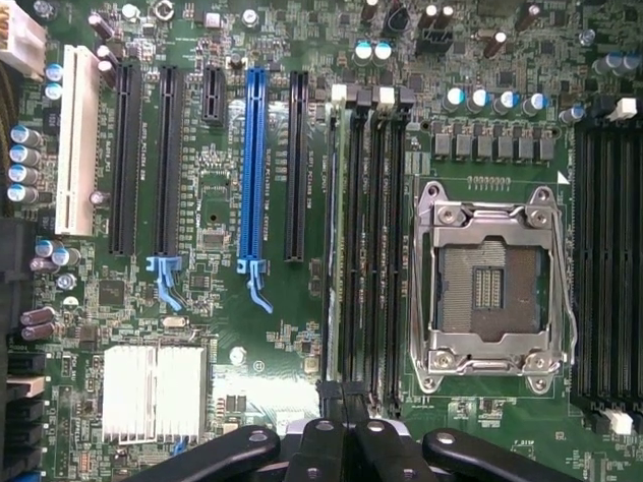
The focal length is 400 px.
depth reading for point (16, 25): 6.9 in
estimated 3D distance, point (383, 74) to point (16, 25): 6.5 in
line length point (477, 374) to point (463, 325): 1.0 in
